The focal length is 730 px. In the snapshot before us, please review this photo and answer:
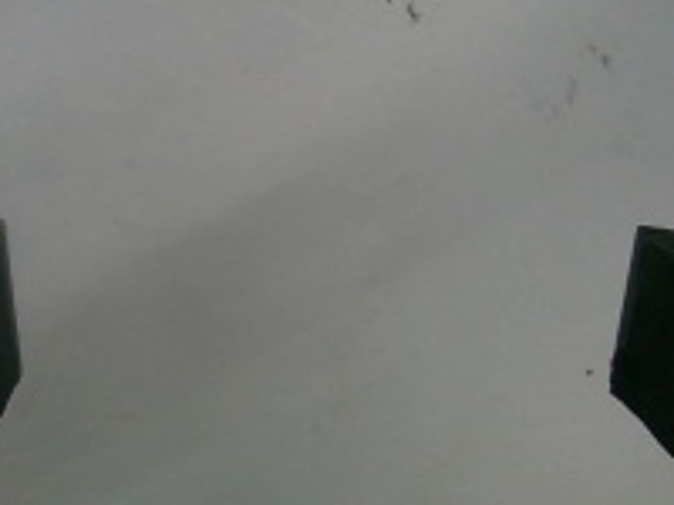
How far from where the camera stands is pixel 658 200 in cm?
19.9

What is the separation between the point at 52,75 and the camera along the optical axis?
0.152m

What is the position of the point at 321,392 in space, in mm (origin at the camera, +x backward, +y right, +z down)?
(-171, -4, 32)

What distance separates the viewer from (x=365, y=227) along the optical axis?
17.5cm

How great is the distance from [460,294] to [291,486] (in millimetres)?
60

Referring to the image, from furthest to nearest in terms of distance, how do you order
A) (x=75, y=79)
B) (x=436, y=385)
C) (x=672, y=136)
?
1. (x=672, y=136)
2. (x=436, y=385)
3. (x=75, y=79)

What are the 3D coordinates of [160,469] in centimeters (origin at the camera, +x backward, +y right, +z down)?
(-16.0, -3.9, 4.8)

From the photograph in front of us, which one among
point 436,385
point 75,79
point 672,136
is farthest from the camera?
point 672,136

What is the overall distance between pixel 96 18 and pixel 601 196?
0.131 metres

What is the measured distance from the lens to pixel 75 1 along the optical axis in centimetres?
15.4

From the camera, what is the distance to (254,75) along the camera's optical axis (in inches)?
6.55

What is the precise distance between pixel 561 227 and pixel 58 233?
0.121m

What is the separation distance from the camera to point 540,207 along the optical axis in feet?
0.619

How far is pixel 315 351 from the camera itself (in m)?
0.171

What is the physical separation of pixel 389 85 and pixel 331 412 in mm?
78

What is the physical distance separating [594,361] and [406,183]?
66 millimetres

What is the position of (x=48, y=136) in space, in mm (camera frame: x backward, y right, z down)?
(-152, -63, -25)

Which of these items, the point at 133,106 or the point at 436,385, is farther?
the point at 436,385

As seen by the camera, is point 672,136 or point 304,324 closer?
point 304,324

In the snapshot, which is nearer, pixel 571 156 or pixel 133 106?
pixel 133 106

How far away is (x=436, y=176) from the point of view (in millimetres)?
180

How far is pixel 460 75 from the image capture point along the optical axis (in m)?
0.182
